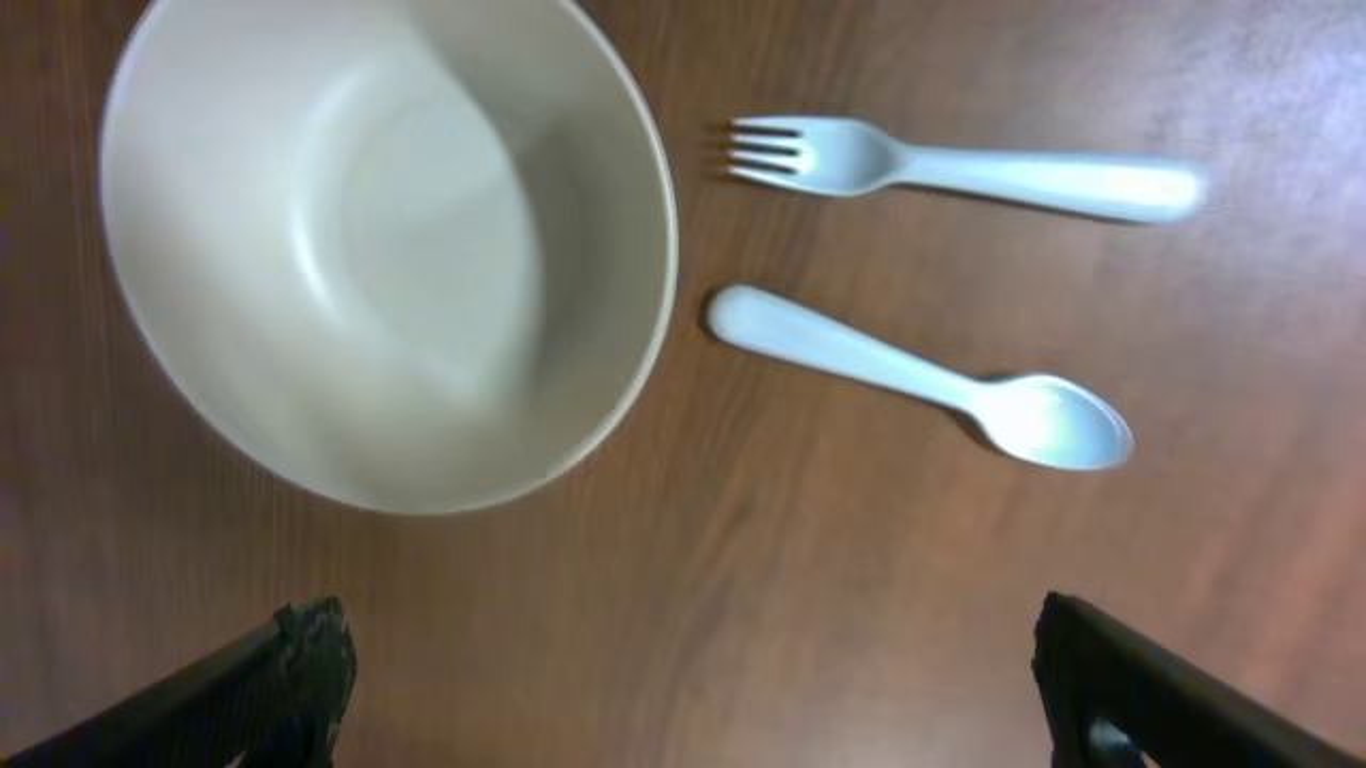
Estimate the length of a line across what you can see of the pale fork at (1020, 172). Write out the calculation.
Physical size ≈ 16.1 cm
Edge pixels: (731, 147), (1205, 189)
Apparent size = sqrt((1205 - 731)^2 + (189 - 147)^2) = 476 px
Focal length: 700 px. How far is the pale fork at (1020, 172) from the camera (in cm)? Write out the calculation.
Depth = focal length * physical size / apparent size = 700 * 16.1 / 476 = 23.7 cm
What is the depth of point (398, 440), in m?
0.26
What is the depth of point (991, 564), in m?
0.28
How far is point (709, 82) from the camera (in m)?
0.24
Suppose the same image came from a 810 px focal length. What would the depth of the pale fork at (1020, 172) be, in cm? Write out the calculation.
Depth = focal length * physical size / apparent size = 810 * 16.1 / 476 = 27.4 cm
